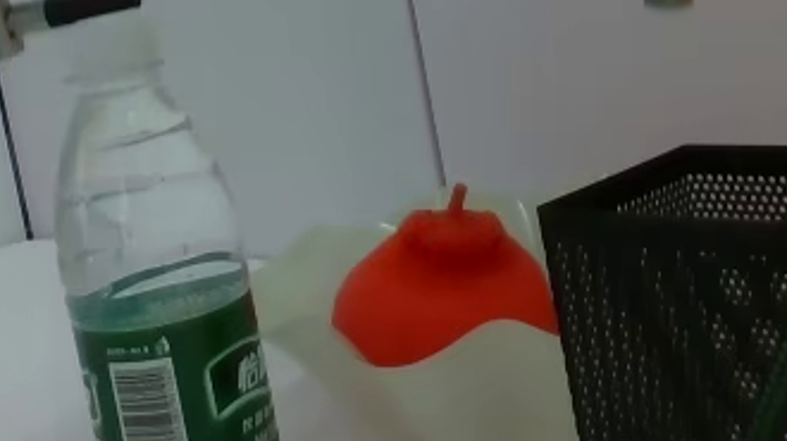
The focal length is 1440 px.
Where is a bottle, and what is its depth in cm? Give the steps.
Location: (151, 258)
Endpoints: (69, 315), (247, 279)
Apparent span = sqrt((247 - 69)^2 + (315 - 279)^2) = 182 px
Actual span: about 5.8 cm
Distance from the camera = focal length * actual span / apparent span = 1440 * 5.8 / 182 = 45.9 cm
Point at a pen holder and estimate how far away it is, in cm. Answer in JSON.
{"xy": [752, 306], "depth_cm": 33.9}
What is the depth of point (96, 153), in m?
0.46
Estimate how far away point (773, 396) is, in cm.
33.9
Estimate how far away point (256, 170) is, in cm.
81.9
